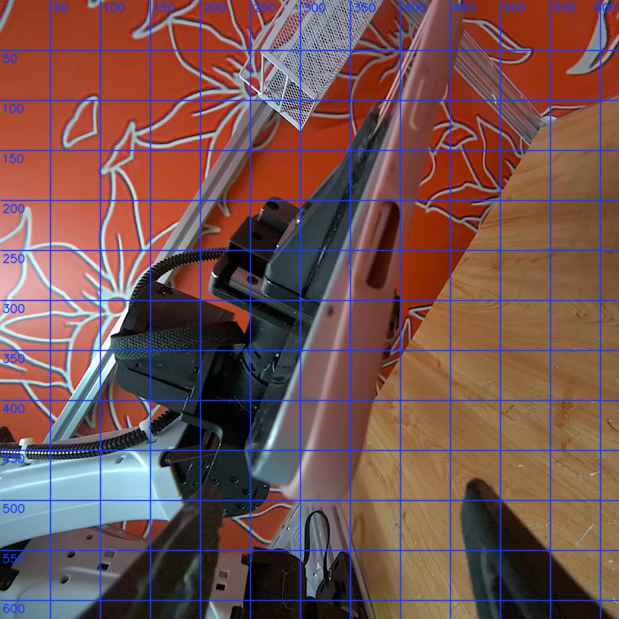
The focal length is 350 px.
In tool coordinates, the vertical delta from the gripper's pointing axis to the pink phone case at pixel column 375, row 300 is 0.054 m up.
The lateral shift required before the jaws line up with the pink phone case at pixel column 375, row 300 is 0.008 m to the right.
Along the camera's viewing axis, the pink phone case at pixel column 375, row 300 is 0.074 m out.
